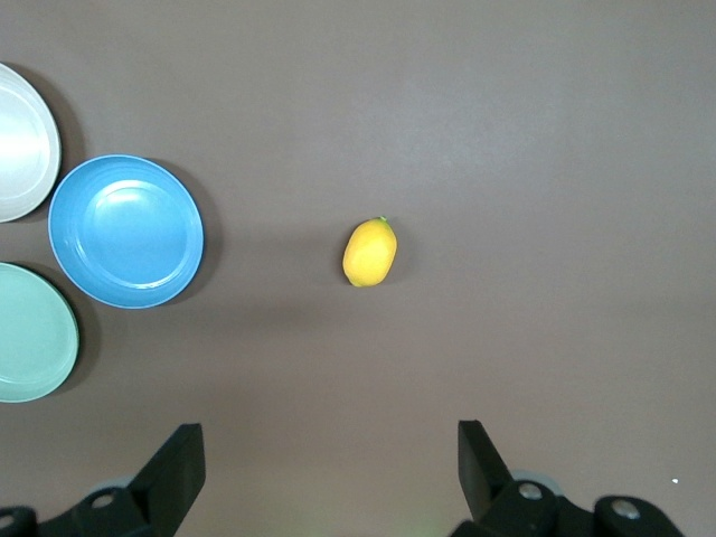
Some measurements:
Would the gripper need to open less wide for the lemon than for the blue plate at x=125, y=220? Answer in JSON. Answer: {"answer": "yes"}
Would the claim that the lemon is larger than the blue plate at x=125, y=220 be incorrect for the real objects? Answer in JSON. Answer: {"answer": "yes"}
